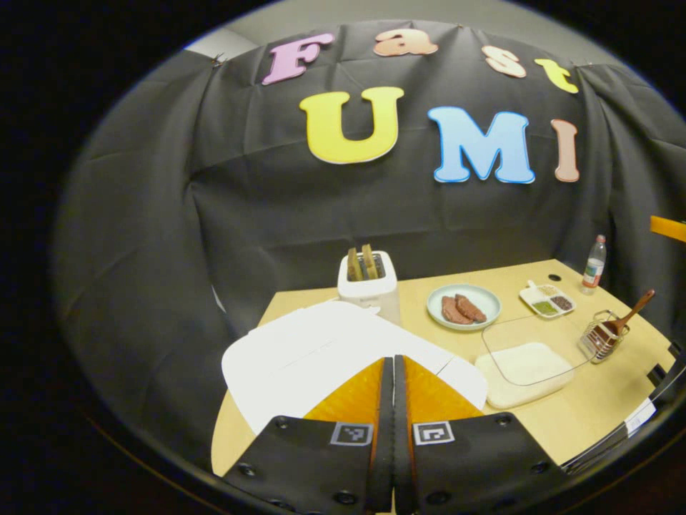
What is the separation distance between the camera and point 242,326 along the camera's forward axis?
1.017 metres

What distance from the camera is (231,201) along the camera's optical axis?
764 mm

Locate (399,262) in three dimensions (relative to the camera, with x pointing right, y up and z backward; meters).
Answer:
(0.203, -0.019, -0.814)

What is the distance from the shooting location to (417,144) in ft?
2.033

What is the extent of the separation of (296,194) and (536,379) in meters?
0.877

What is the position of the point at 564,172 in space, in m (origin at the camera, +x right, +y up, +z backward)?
(0.817, 0.400, -0.501)

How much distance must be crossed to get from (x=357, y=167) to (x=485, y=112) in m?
0.505

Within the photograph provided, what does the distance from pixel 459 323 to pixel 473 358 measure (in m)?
0.137

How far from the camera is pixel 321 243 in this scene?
809mm

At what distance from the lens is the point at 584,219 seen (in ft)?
1.629

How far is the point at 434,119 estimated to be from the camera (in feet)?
1.852

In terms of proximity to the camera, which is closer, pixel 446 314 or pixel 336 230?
pixel 446 314

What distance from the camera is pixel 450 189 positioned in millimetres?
667

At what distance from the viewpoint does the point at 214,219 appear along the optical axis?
2.615 ft

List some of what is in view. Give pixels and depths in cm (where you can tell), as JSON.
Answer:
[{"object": "wire chopstick holder", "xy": [602, 336]}, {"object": "clear plastic bottle", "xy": [594, 265]}, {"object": "white rice cooker", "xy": [304, 357]}, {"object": "small white divided dish", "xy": [548, 300], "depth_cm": 47.2}, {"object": "pale wooden desk", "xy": [602, 400]}, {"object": "white toaster", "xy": [369, 284], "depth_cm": 50.9}]

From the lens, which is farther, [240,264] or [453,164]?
[240,264]

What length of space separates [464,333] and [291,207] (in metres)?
0.691
